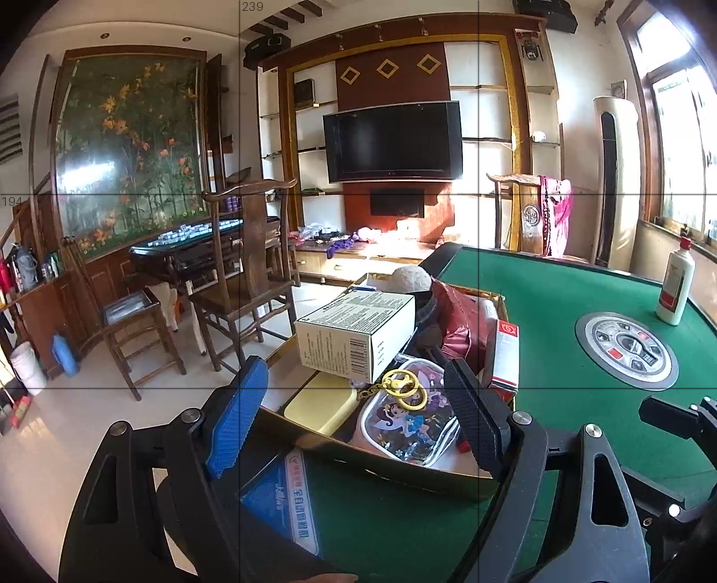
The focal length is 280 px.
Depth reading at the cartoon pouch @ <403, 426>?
185 mm
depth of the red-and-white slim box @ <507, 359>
221 mm
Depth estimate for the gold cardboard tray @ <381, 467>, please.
171 mm
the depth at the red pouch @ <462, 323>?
293 mm
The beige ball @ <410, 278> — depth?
380 mm
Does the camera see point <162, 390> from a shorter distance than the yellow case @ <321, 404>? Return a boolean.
False
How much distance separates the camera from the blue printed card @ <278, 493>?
171 mm
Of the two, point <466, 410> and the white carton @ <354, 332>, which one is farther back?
The white carton @ <354, 332>
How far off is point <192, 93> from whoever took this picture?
2145 mm
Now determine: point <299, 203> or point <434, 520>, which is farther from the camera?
Point <299, 203>
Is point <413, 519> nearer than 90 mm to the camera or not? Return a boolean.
False
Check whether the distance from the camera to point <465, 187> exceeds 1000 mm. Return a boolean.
True
